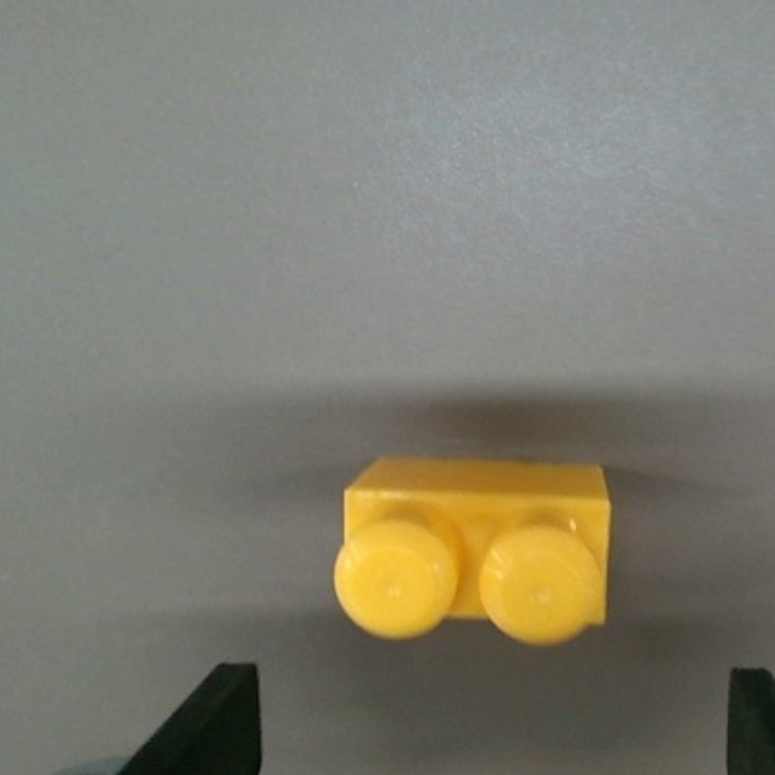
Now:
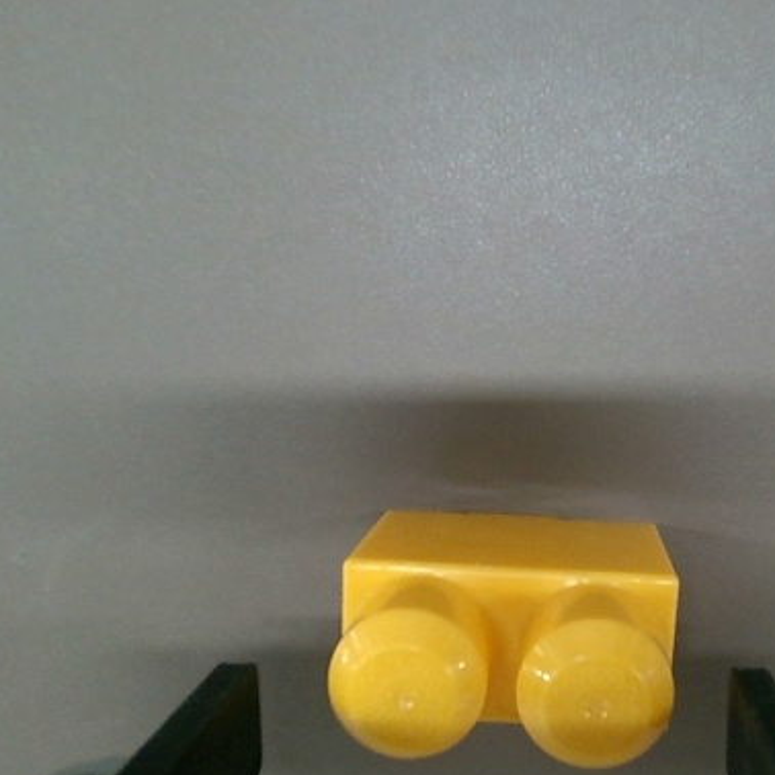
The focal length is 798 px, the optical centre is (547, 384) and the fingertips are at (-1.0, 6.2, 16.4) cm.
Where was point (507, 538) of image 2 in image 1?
[477, 475]
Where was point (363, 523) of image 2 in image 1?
[361, 469]
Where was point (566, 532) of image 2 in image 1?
[525, 470]
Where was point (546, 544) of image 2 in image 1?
[507, 478]
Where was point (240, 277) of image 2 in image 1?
[256, 266]
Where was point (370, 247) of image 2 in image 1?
[362, 239]
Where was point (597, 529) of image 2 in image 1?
[551, 468]
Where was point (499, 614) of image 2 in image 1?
[467, 528]
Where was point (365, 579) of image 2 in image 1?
[362, 503]
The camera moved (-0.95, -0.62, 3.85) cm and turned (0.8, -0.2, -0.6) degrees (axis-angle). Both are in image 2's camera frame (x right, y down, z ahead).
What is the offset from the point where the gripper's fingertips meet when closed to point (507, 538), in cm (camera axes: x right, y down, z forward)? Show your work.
Same point in image 1: (477, 475)
Lens distortion: small
Without the rotation = (477, 475) rotated by (-0.8, 0.2, 0.6) degrees = (479, 486)
Shift in y = 486 - 538 = -52 px
Pixels from centre = 486 - 384 = 102 px
Depth = (focal length * move down - pixels from centre * move ahead) / shift = (798 * (-0.62) - 102 * 3.85) / (-52) = (-494.76 - 392.7) / (-52) = -887.46 / (-52) = 17.1 cm
Right of the camera = (x - centre x) * depth / focal length = (507 - 547) * 17.1 / 798 = -0.9 cm
Down from the camera = (y - centre y) * depth / focal length = (538 - 384) * 17.1 / 798 = 3.3 cm
From the fingertips = (right, down, depth) - fingertips = (-0.9, 3.3, 17.1) - (-1.0, 6.2, 16.4) = (0.1, -2.9, 0.7) cm
If I closed now, would that point be between the fingertips? no
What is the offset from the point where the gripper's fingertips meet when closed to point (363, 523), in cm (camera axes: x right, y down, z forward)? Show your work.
Same point in image 1: (361, 469)
Lens distortion: small
Without the rotation = (361, 469) rotated by (-0.8, 0.2, 0.6) degrees = (363, 478)
Shift in y = 478 - 523 = -45 px
Pixels from centre = 478 - 384 = 94 px
Depth = (focal length * move down - pixels from centre * move ahead) / shift = (798 * (-0.62) - 94 * 3.85) / (-45) = (-494.76 - 361.9) / (-45) = -856.66 / (-45) = 19.0 cm
Right of the camera = (x - centre x) * depth / focal length = (363 - 547) * 19.0 / 798 = -4.4 cm
Down from the camera = (y - centre y) * depth / focal length = (523 - 384) * 19.0 / 798 = 3.3 cm
From the fingertips = (right, down, depth) - fingertips = (-4.4, 3.3, 19.0) - (-1.0, 6.2, 16.4) = (-3.4, -2.9, 2.6) cm
If I closed now, would that point be between the fingertips? no
